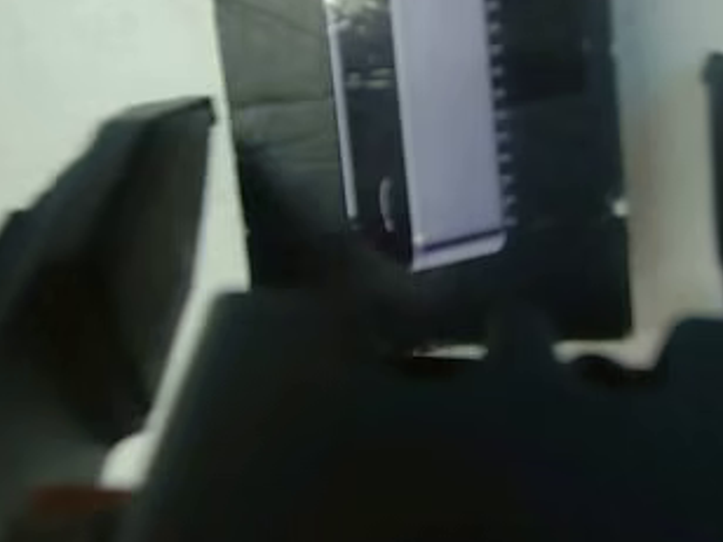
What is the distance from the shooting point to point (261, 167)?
0.317 feet

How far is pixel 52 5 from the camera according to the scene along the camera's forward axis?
134mm

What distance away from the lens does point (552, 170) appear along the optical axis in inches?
3.47

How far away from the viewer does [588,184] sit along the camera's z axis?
8.8 cm

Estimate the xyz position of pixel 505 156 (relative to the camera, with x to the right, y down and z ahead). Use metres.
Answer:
(0.019, -0.015, 0.089)

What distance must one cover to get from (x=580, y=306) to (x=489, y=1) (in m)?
0.042

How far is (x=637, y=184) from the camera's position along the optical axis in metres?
0.108

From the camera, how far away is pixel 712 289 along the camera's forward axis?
10.9cm

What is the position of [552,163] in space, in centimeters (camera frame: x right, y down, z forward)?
(2.5, -1.4, 8.8)

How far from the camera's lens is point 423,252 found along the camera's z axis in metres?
0.093

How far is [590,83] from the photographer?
85 mm

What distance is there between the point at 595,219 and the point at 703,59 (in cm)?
3.8

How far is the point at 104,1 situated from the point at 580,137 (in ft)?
0.307

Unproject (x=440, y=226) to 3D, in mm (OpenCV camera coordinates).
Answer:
(10, -6, 92)

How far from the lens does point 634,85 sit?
0.346 feet
